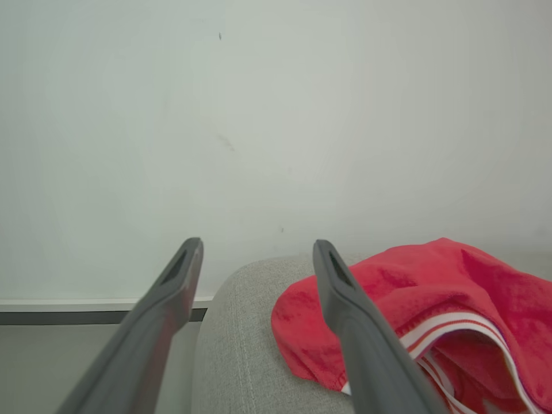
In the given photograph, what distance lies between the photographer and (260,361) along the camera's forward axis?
221 millimetres

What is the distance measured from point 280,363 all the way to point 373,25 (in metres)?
0.53

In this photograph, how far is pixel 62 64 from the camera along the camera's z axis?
1.359ft

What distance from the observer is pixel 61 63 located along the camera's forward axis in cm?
41.3

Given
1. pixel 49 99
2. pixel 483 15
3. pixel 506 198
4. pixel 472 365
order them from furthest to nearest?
pixel 506 198 > pixel 483 15 > pixel 49 99 > pixel 472 365

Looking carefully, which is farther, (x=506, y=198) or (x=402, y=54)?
(x=506, y=198)

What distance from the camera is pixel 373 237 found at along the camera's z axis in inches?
26.41

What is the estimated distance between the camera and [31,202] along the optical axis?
0.48m

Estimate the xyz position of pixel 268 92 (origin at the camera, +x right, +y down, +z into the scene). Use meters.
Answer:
(-0.015, -0.194, 0.495)

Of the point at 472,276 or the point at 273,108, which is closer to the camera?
the point at 472,276

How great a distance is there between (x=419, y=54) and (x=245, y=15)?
309 millimetres

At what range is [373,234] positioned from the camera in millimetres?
668

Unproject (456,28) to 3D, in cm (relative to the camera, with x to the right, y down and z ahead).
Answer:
(31.5, -31.1, 51.6)

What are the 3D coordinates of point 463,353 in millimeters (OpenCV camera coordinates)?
(112, 88, 164)

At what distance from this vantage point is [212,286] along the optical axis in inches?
24.88

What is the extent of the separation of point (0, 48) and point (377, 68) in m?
0.59

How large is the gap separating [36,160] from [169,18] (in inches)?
12.54

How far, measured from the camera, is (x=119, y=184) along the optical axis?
1.636ft

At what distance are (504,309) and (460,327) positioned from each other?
6.5 centimetres

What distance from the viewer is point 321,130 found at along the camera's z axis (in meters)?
0.54

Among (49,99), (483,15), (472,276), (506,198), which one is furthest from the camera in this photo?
(506,198)

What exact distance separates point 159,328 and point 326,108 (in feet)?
1.70

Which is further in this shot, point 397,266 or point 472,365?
point 397,266
